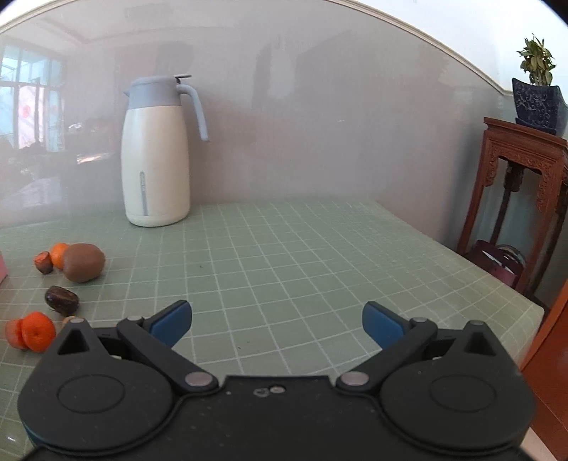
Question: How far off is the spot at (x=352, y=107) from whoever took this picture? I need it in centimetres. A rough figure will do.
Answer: 58 cm.

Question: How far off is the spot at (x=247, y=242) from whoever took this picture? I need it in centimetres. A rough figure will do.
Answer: 41 cm.

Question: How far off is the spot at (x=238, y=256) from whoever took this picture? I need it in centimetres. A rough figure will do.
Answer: 37 cm.

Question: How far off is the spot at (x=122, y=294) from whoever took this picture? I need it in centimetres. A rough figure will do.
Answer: 27 cm.

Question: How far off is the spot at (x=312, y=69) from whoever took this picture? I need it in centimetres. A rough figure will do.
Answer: 51 cm.

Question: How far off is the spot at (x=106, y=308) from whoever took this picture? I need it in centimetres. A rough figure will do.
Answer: 24 cm.

